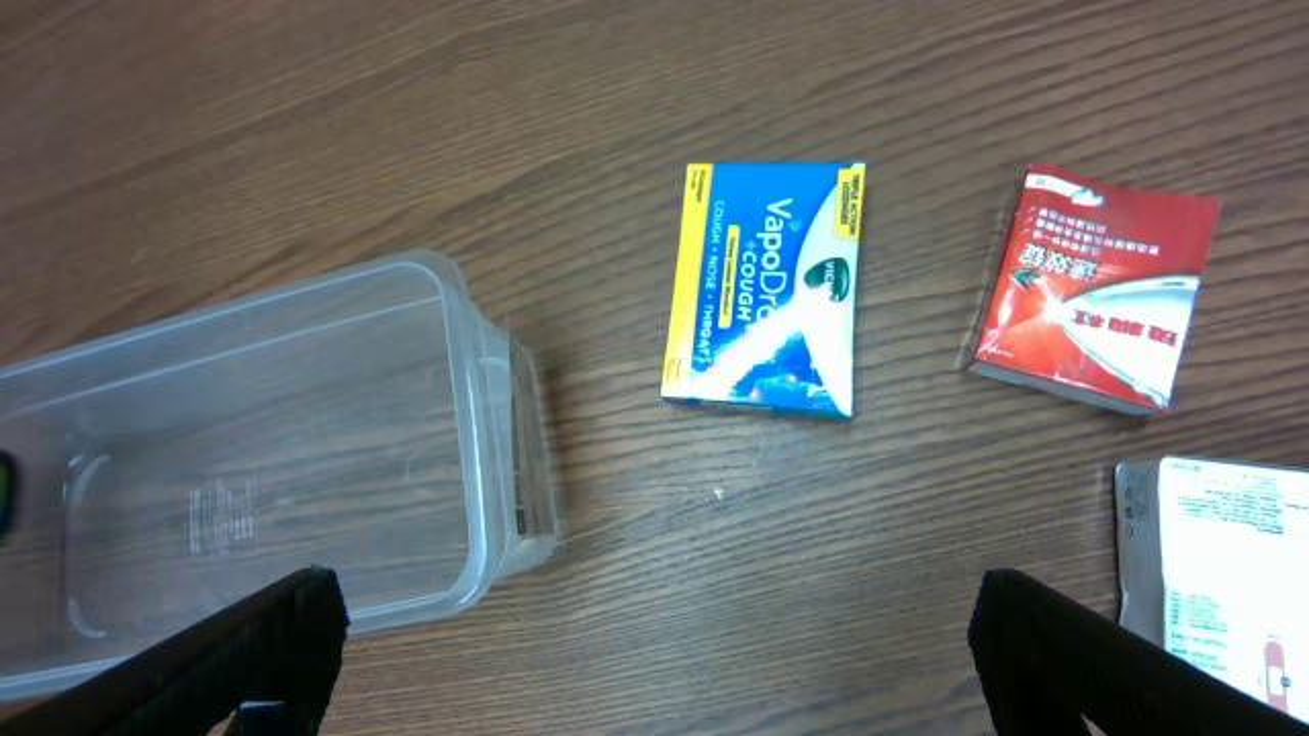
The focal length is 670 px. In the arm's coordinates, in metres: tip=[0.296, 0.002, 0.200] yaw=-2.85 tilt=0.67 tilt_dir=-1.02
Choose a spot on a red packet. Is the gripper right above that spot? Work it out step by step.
Red packet: at (1093, 303)
Where the gripper would land: (743, 542)
Offset right in the image ≈ 0.140 m
Offset up in the image ≈ 0.094 m
Image right, in the arm's axes = (cos(yaw), sin(yaw)) = (cos(-2.85), sin(-2.85)) = (-0.958, -0.287)
Image up, in the arm's axes = (-sin(yaw), cos(yaw)) = (0.287, -0.958)
Move = offset right · image right + offset up · image up = 0.140 · (-0.958, -0.287) + 0.094 · (0.287, -0.958) = (-0.107, -0.130) m
Target = tip + move = (0.296, 0.002) + (-0.107, -0.130) = (0.189, -0.128) m
Length of the move = √((-0.107)² + (-0.130)²) = 0.168 m
Lined up (within 0.02 m)? 0.168 ≥ 0.02, so no
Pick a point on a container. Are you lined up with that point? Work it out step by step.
Container: at (293, 430)
Where the gripper would land: (743, 542)
Offset right in the image ≈ -0.243 m
Offset up in the image ≈ 0.054 m
Image right, in the arm's axes = (cos(yaw), sin(yaw)) = (cos(-2.85), sin(-2.85)) = (-0.958, -0.287)
Image up, in the arm's axes = (-sin(yaw), cos(yaw)) = (0.287, -0.958)
Move = offset right · image right + offset up · image up = -0.243 · (-0.958, -0.287) + 0.054 · (0.287, -0.958) = (0.248, 0.018) m
Target = tip + move = (0.296, 0.002) + (0.248, 0.018) = (0.544, 0.020) m
Length of the move = √(0.248² + 0.018²) = 0.249 m
Lined up (within 0.02 m)? 0.249 ≥ 0.02, so no
